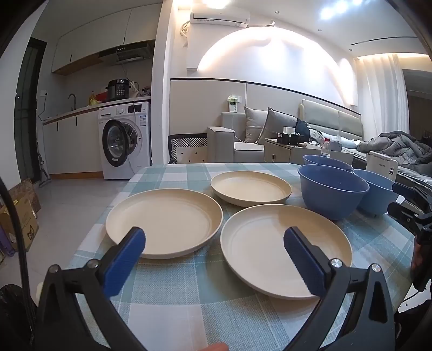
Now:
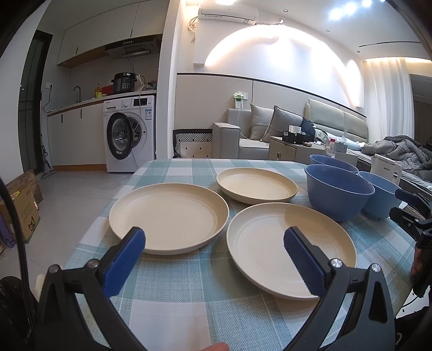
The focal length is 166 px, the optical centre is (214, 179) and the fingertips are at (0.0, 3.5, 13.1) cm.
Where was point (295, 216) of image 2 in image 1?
[290, 217]
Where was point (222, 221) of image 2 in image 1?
[216, 225]
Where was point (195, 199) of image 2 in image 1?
[189, 203]
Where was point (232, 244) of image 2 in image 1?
[226, 247]
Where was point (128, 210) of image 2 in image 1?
[124, 216]
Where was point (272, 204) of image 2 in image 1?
[265, 206]
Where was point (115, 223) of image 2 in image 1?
[112, 229]
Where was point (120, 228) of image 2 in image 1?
[117, 234]
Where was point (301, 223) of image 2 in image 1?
[297, 223]
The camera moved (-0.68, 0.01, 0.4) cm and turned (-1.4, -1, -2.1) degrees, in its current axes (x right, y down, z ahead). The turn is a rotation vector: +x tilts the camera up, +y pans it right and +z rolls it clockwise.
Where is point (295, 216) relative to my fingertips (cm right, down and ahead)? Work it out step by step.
Same point in image 1: (290, 217)
Lens distortion: too large to triangulate
Estimated depth: about 26.8 cm
Right of the camera: about 14.6 cm
Down from the camera: about 6.8 cm
Offset = (right, down, depth) - fingertips = (14.6, 6.8, 26.8) - (0.0, 3.5, 13.1) = (14.6, 3.3, 13.7) cm
Would closing now pinch that exact spot? no
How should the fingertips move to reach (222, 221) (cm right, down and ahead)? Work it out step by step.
Same point in image 1: (216, 225)
Lens distortion: small
Without the rotation = (216, 225) rotated by (1.4, 1, 2.1) degrees = (217, 221)
Shift in x = 217 - 222 = -5 px, too small to triangulate
Estimated depth: about 25.2 cm
Right of the camera: about 1.2 cm
Down from the camera: about 6.6 cm
Offset = (right, down, depth) - fingertips = (1.2, 6.6, 25.2) - (0.0, 3.5, 13.1) = (1.2, 3.1, 12.1) cm
Would closing now pinch that exact spot? no
